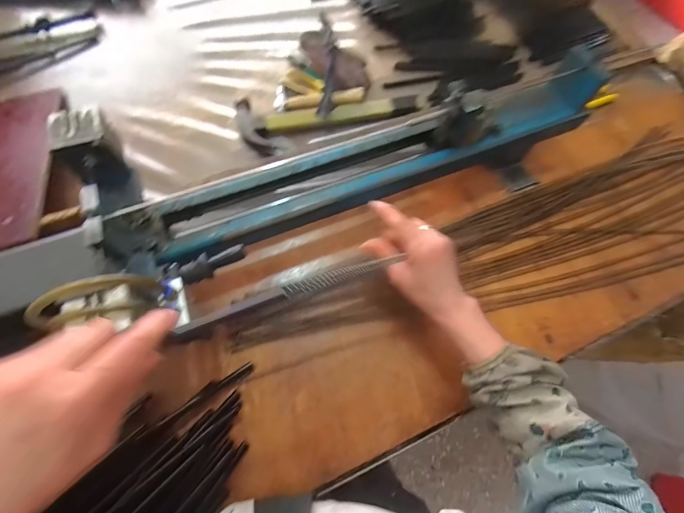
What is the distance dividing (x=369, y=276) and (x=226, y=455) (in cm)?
27.6

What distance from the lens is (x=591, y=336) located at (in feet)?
1.407

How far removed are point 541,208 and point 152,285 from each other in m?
0.563

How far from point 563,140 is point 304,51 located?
0.511m

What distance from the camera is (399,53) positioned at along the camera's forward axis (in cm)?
66.0

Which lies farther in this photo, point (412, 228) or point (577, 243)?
point (577, 243)

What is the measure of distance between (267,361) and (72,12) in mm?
824

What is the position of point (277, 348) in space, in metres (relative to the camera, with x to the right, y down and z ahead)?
(-0.085, 0.120, 0.415)

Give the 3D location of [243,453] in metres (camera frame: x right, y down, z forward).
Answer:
(-0.114, 0.227, 0.366)

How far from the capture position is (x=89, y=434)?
0.175 meters

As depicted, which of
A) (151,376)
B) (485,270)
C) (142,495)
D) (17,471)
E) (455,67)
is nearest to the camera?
(17,471)

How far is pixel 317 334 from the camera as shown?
1.399ft

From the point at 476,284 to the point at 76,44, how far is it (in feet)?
2.966

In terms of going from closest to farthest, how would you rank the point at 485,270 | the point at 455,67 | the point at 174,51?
the point at 485,270, the point at 455,67, the point at 174,51

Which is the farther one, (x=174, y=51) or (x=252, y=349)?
(x=174, y=51)

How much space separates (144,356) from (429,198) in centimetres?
44.8

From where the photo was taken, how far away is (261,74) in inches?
25.08

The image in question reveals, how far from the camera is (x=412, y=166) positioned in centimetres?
46.2

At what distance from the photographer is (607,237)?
0.499 meters

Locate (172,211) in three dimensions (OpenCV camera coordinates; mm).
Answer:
(-211, -56, 395)

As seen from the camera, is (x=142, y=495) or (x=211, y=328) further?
(x=211, y=328)

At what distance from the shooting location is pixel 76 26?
2.146ft

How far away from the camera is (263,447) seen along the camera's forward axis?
0.372 metres
